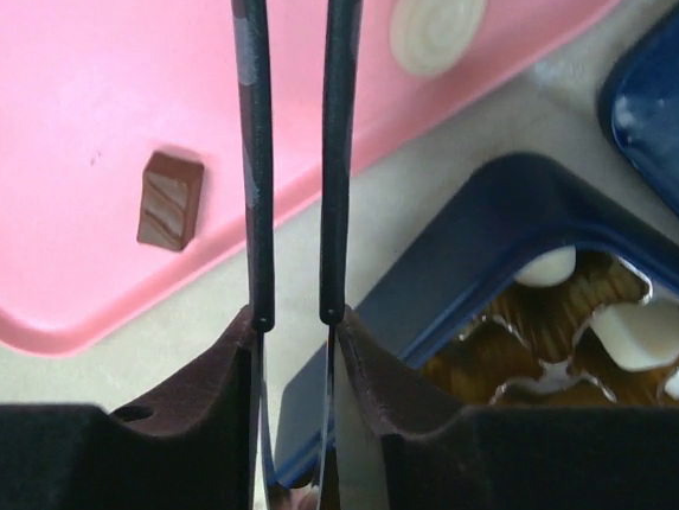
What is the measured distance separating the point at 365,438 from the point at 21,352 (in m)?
0.23

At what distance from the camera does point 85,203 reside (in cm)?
20.7

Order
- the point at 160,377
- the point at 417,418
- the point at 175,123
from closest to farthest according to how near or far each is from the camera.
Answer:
1. the point at 417,418
2. the point at 175,123
3. the point at 160,377

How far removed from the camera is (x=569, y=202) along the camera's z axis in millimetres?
168

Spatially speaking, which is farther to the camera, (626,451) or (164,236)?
(164,236)

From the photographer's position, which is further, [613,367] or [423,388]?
[613,367]

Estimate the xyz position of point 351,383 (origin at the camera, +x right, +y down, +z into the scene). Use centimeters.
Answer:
(0.2, 2.3, 9.0)

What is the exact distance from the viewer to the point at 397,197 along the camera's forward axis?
20.7 cm

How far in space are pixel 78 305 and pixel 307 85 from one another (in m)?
0.15

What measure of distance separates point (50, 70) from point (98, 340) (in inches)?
5.32

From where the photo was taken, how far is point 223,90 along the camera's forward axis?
0.18 m

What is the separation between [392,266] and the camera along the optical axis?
0.741 feet

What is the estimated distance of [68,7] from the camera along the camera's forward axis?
6.52 inches

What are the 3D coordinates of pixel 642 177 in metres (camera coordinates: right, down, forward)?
(0.108, -0.028, 0.191)

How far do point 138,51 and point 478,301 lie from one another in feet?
0.46

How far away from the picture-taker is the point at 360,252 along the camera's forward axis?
222 millimetres

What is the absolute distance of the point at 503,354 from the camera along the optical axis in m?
0.21

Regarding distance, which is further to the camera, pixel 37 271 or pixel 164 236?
pixel 37 271

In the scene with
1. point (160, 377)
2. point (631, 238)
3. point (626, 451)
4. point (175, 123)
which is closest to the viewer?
point (626, 451)

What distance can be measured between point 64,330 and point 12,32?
0.453ft

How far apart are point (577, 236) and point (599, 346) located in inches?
2.84

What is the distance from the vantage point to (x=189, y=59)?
0.17m

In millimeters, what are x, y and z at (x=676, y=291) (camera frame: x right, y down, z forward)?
(100, 11, 160)
